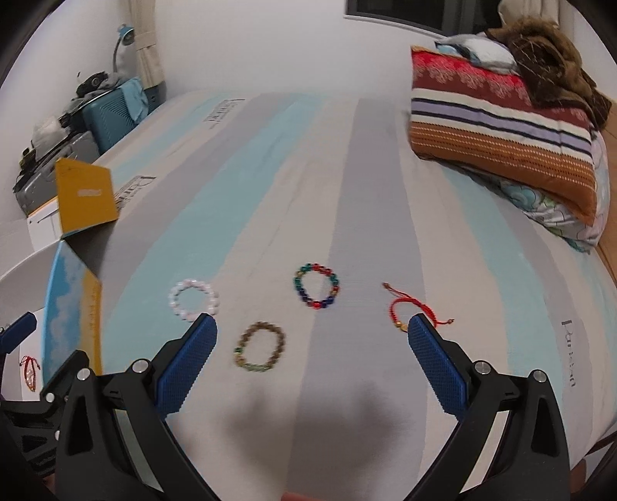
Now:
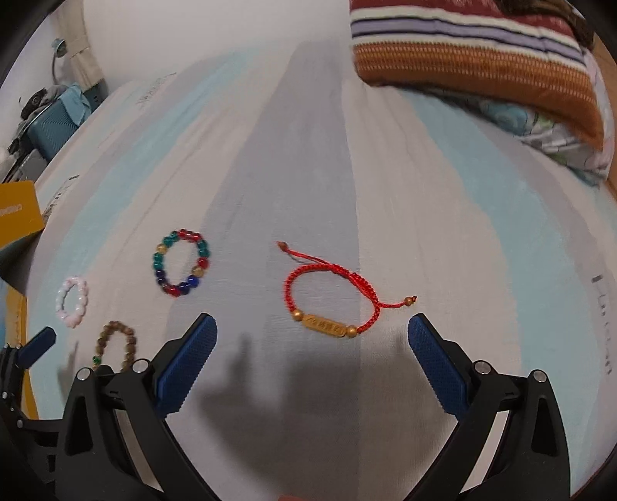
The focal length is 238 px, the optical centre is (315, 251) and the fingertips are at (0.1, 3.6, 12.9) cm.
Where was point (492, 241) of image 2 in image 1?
[496, 293]
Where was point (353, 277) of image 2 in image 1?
[423, 306]
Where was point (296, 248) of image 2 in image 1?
[393, 287]
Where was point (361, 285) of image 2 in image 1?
[427, 311]
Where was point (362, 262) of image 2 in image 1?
[427, 298]
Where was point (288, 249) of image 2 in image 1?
[389, 287]
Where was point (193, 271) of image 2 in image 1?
[331, 293]
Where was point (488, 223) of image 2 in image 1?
[494, 282]
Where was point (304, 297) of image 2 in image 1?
[401, 316]
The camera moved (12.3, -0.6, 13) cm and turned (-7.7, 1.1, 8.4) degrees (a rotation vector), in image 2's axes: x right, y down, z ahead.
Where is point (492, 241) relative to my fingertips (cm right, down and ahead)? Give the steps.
Same point in image 1: (496, 293)
Lens distortion: too large to triangulate
Estimated depth ≈ 19.1 cm
Right of the camera ≈ 17.9 cm
Down from the camera ≈ -1.0 cm
From the fingertips = (right, down, depth) - fingertips = (17.9, -1.0, 19.1) - (0.1, 3.6, 12.9) = (17.8, -4.6, 6.2) cm
Between the fingers? no
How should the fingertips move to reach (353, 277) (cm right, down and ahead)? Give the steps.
Same point in image 1: (423, 306)
Lens distortion: too large to triangulate
Estimated depth ≈ 17.5 cm
Right of the camera = (x - centre x) · depth / focal length = (353 - 315) · 17.5 / 238 = 2.8 cm
Down from the camera = (y - centre y) · depth / focal length = (277 - 251) · 17.5 / 238 = 1.9 cm
From the fingertips = (right, down, depth) - fingertips = (2.8, 1.9, 17.5) - (0.1, 3.6, 12.9) = (2.7, -1.7, 4.6) cm
Between the fingers? no
